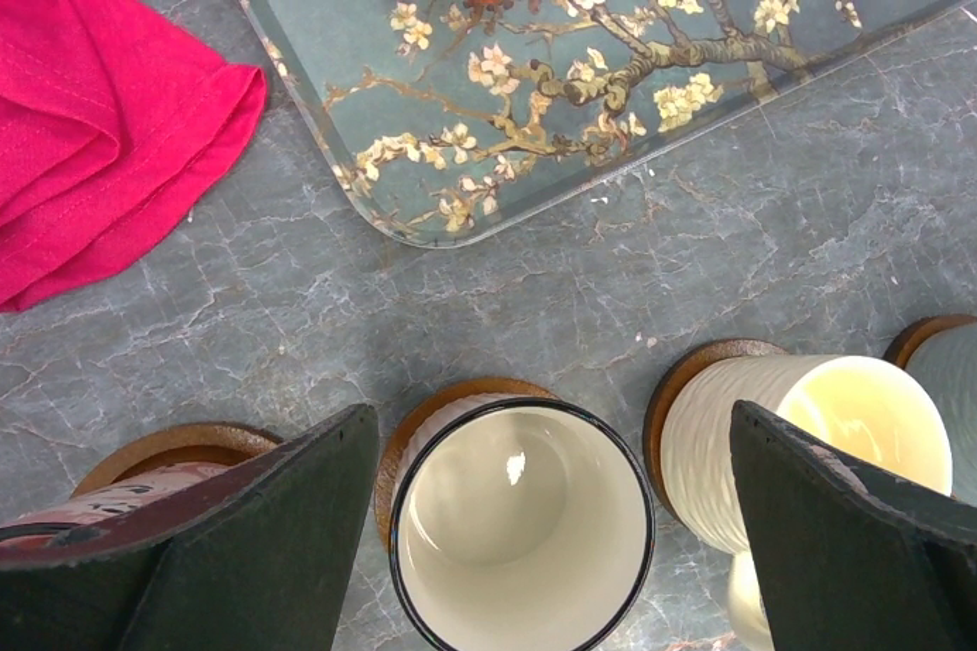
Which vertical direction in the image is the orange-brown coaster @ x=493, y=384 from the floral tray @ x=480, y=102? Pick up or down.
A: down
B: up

A

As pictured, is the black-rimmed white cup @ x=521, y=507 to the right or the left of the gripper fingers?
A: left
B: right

A

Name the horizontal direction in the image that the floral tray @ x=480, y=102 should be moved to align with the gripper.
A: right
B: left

A

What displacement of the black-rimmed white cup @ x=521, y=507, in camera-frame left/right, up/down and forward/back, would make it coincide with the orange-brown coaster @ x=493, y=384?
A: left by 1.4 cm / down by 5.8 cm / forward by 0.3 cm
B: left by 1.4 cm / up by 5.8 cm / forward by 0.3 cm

B

